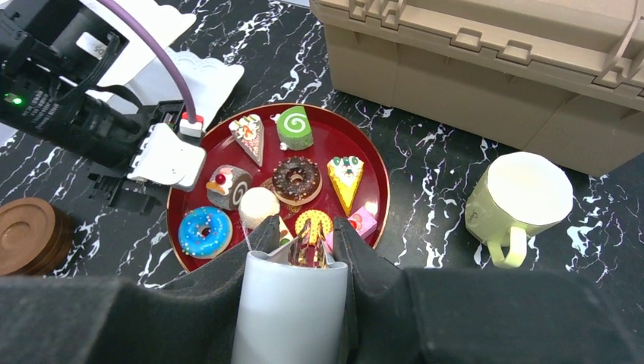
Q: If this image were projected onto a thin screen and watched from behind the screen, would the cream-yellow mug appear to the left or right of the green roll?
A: Left
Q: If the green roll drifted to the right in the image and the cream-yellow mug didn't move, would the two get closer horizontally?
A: Yes
